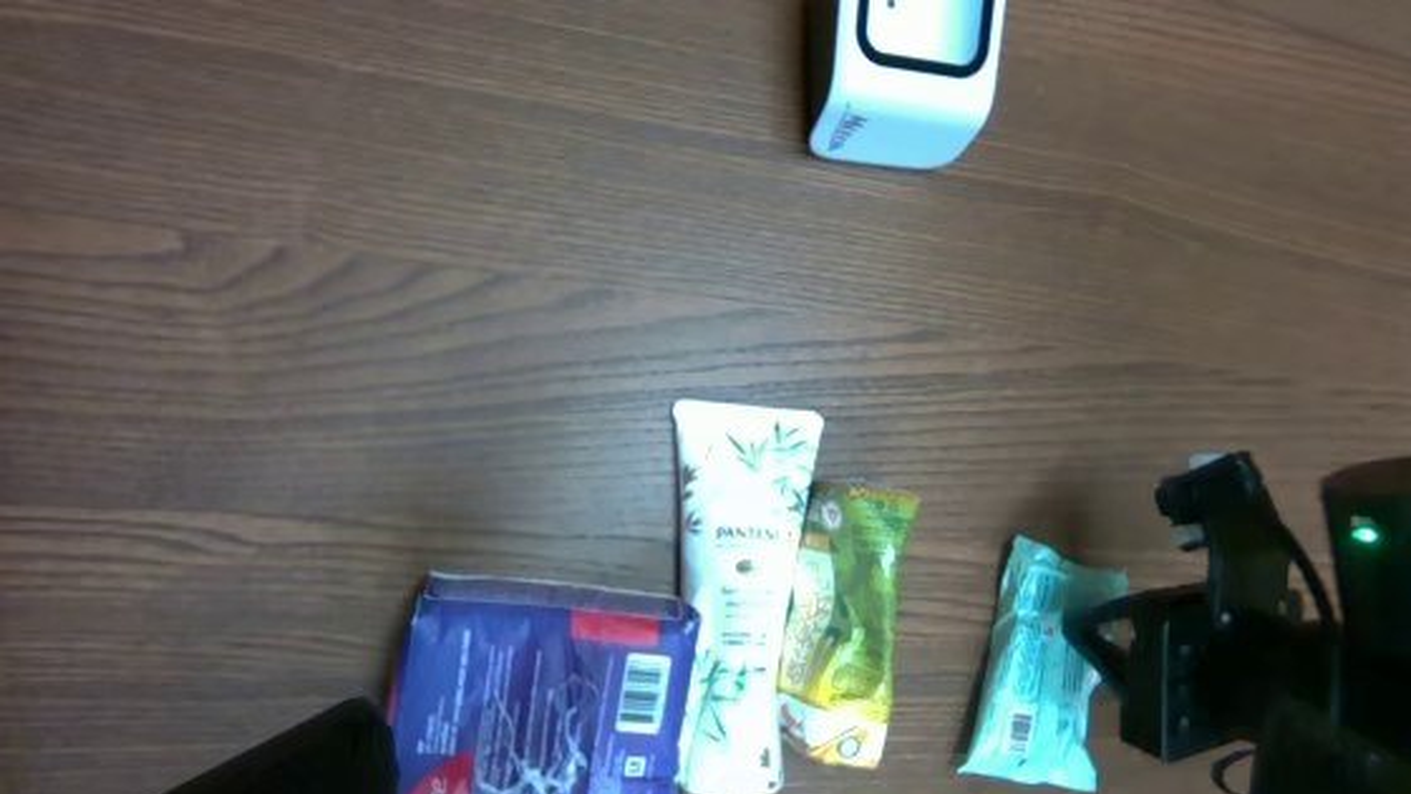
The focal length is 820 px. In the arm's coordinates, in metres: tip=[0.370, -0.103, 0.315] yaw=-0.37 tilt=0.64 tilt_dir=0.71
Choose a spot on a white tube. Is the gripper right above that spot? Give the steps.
White tube: at (747, 444)
Going straight down, the gripper lands at: (594, 592)
Error right in the picture: about 0.074 m
Error up in the picture: about 0.072 m
Picture right, in the arm's axes = (cos(yaw), sin(yaw)) = (cos(-0.37), sin(-0.37)) = (0.932, -0.362)
Picture up, in the arm's axes = (-sin(yaw), cos(yaw)) = (0.362, 0.932)
Move = error right * picture right + error up * picture up = 0.074 * (0.932, -0.362) + 0.072 * (0.362, 0.932) = (0.095, 0.040) m
Target = tip + move = (0.370, -0.103) + (0.095, 0.040) = (0.465, -0.063) m
Length of the move = sqrt(0.095^2 + 0.040^2) = 0.103 m
Lined up (within 0.02 m)? 0.103 >= 0.02, so no
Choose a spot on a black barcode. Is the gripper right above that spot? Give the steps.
Black barcode: at (646, 676)
Going straight down, the gripper lands at: (594, 592)
Error right in the picture: about 0.021 m
Error up in the picture: about -0.035 m
Picture right, in the arm's axes = (cos(yaw), sin(yaw)) = (cos(-0.37), sin(-0.37)) = (0.932, -0.362)
Picture up, in the arm's axes = (-sin(yaw), cos(yaw)) = (0.362, 0.932)
Move = error right * picture right + error up * picture up = 0.021 * (0.932, -0.362) + (-0.035) * (0.362, 0.932) = (0.007, -0.040) m
Target = tip + move = (0.370, -0.103) + (0.007, -0.040) = (0.377, -0.143) m
Length of the move = sqrt(0.007^2 + (-0.040)^2) = 0.041 m
Lined up (within 0.02 m)? 0.041 >= 0.02, so no
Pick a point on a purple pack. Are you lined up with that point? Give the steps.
Purple pack: at (540, 684)
Going straight down, the gripper lands at: (594, 592)
Error right in the picture: about -0.023 m
Error up in the picture: about -0.036 m
Picture right, in the arm's axes = (cos(yaw), sin(yaw)) = (cos(-0.37), sin(-0.37)) = (0.932, -0.362)
Picture up, in the arm's axes = (-sin(yaw), cos(yaw)) = (0.362, 0.932)
Move = error right * picture right + error up * picture up = -0.023 * (0.932, -0.362) + (-0.036) * (0.362, 0.932) = (-0.034, -0.025) m
Target = tip + move = (0.370, -0.103) + (-0.034, -0.025) = (0.336, -0.128) m
Length of the move = sqrt((-0.034)^2 + (-0.025)^2) = 0.042 m
Lined up (within 0.02 m)? 0.042 >= 0.02, so no
